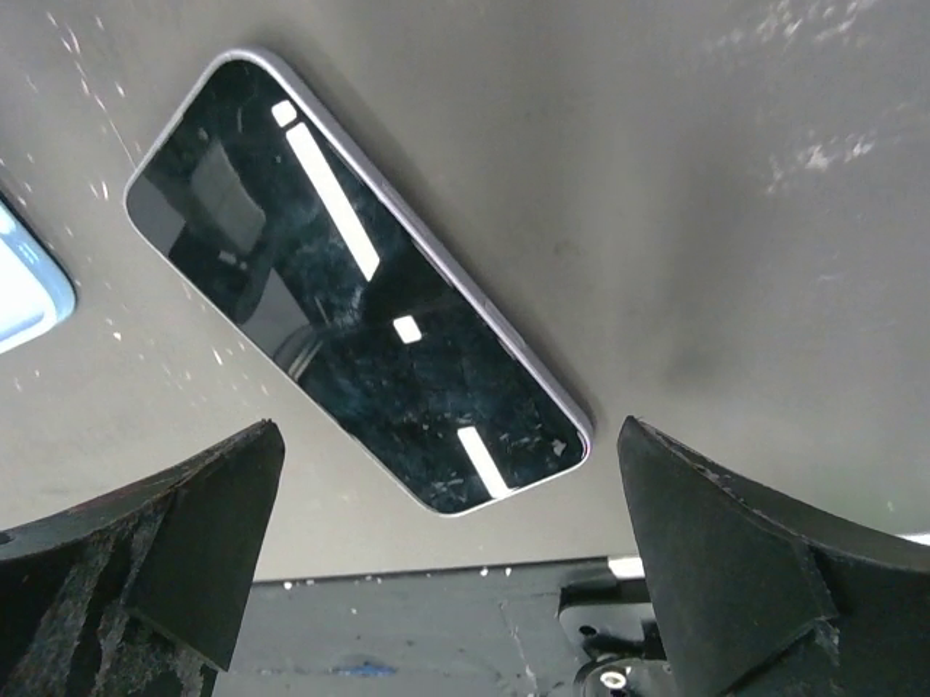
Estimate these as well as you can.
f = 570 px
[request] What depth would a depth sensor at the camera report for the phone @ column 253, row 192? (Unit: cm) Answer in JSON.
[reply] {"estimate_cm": 15.4}
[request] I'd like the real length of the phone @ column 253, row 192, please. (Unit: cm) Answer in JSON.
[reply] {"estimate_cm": 14.8}
